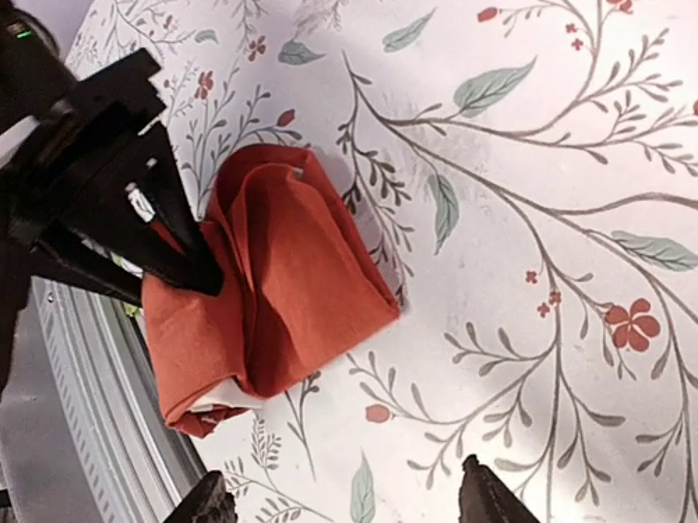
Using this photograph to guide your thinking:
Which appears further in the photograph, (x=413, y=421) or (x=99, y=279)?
(x=99, y=279)

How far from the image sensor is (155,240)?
0.17 meters

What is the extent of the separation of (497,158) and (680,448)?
104mm

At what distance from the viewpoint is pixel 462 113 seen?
0.15 meters

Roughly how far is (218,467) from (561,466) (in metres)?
0.17

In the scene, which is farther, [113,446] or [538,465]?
[113,446]

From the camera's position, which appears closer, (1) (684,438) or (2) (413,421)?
(1) (684,438)

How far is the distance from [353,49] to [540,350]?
0.14 metres

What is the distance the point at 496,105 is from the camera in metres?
0.15

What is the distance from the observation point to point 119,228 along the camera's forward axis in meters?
0.16

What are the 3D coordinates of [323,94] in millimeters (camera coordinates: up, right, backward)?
(72, -11, -195)

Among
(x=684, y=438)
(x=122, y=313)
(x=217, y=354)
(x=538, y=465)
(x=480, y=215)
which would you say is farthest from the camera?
(x=122, y=313)

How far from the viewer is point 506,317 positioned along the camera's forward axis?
5.49 inches

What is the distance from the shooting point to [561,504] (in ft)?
0.40

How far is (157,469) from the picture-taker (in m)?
0.25

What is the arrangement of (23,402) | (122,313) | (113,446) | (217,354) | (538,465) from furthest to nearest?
(23,402) > (122,313) > (113,446) > (217,354) > (538,465)

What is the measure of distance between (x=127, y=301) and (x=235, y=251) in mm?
53

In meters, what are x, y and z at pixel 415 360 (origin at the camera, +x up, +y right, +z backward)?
(-0.033, 0.022, -0.158)

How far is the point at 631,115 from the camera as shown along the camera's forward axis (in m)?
0.12

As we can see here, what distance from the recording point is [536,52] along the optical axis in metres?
0.14

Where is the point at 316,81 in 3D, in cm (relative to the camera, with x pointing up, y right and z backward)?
(7.9, -1.4, -19.9)

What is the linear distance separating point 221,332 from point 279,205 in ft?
0.18

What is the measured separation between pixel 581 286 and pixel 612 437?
0.04 metres
